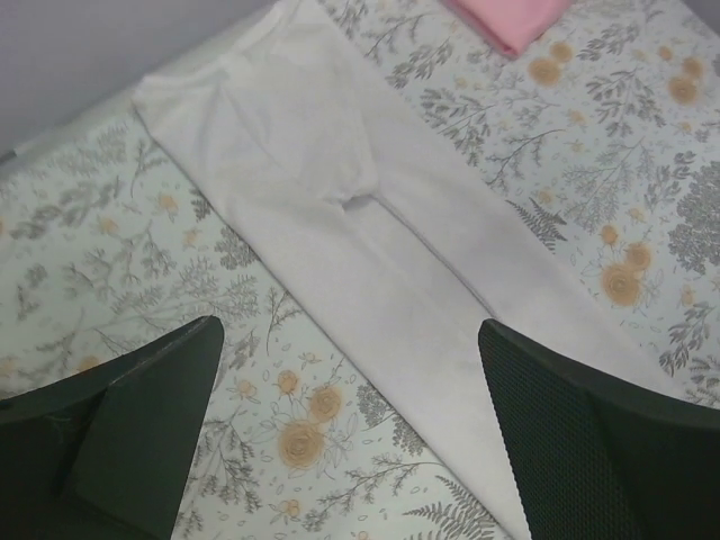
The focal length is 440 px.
- In three-dimensional space, how far apart are the spot at pixel 201,500 and the spot at pixel 439,182?
- Somewhere around 37.3 cm.
- Could you estimate how far the spot at pixel 563,73 is from the camera?
- It's roughly 52.3 cm from the lens.
- Estimate how far from the lens the spot at pixel 513,300 is.
- 44.4 cm from the camera.
- Which is farther from the spot the photo was taken from, the spot at pixel 201,500 or the spot at pixel 371,35?
- The farther one is the spot at pixel 371,35.
